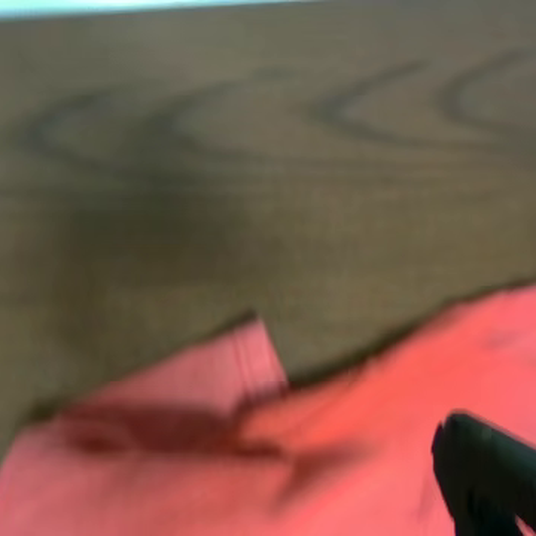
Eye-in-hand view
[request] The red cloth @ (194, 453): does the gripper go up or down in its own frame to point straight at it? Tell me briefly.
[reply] Go down.
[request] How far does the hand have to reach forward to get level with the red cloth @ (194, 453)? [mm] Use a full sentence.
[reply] The red cloth @ (194, 453) lies ahead of the gripper tips, along the gripper axis, by 113 mm.
